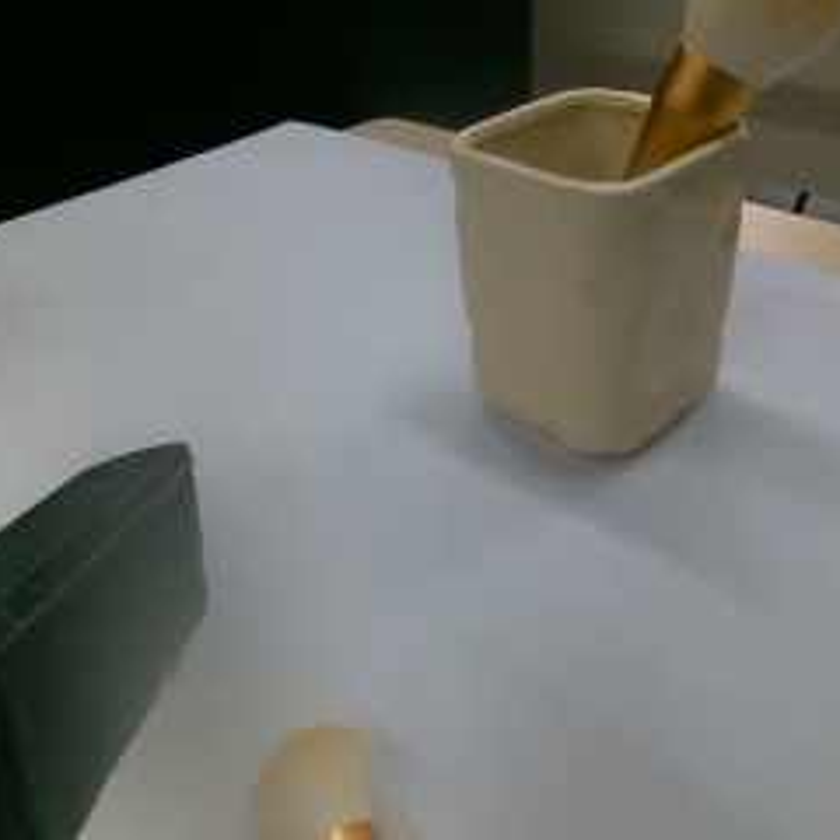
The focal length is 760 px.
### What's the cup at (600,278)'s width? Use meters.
0.095 meters wide.

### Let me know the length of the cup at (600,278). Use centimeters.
I'd put the cup at (600,278) at 13.5 centimeters.

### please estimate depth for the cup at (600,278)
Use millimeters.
Roughly 231 millimeters from the viewpoint.

